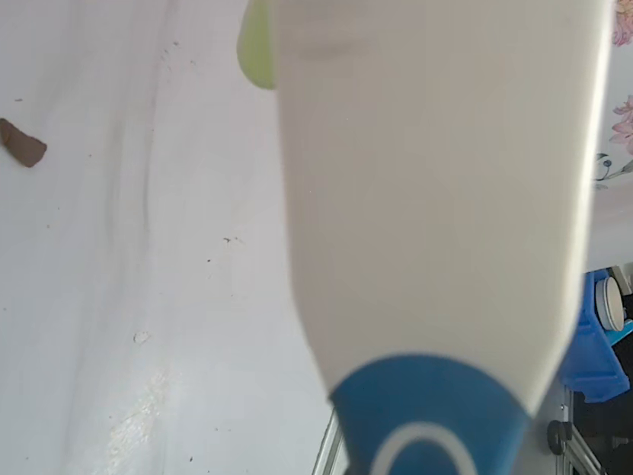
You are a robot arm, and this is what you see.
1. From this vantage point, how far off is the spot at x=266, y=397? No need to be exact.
41 centimetres
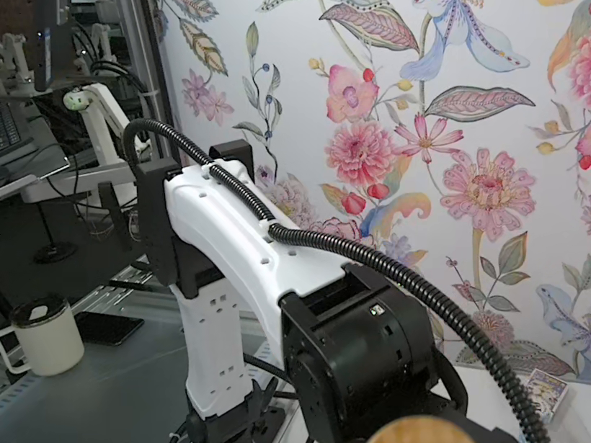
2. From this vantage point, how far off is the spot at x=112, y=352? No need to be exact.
98 centimetres
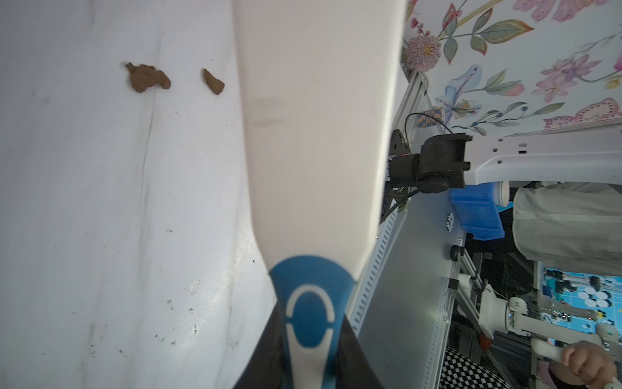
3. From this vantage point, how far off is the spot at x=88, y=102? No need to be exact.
19 centimetres
